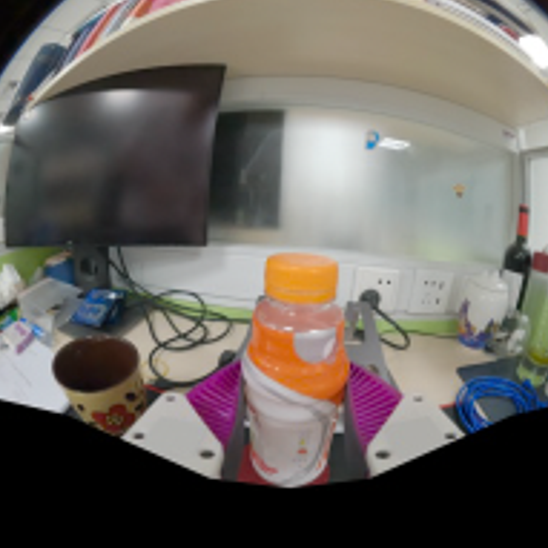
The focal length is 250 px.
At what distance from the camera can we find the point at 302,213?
42.2 centimetres

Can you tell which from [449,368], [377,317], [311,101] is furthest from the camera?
[377,317]

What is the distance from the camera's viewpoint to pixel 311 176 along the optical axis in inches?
15.88

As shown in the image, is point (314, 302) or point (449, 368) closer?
point (314, 302)

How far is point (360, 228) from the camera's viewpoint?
16.29 inches

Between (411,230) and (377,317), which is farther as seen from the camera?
(377,317)

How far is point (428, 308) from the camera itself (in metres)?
0.419

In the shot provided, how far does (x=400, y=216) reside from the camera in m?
0.397

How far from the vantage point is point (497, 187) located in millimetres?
337

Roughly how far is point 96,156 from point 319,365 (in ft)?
1.523

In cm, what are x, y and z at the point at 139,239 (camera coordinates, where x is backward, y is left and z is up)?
(-38.3, 23.3, 5.6)

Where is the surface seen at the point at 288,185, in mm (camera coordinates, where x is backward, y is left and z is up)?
(-413, -23, 153)

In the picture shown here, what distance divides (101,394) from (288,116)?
0.464 metres

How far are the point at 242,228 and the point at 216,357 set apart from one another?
8.92 inches

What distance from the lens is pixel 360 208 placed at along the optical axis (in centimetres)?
40.5

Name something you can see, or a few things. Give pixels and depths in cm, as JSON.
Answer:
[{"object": "tabletop", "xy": [208, 354], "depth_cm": 37.4}, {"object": "brown cup", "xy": [98, 377], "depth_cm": 19.3}, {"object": "orange-capped bottle", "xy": [294, 371], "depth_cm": 9.8}]

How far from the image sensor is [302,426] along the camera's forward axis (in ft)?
0.344

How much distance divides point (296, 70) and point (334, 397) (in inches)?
18.40
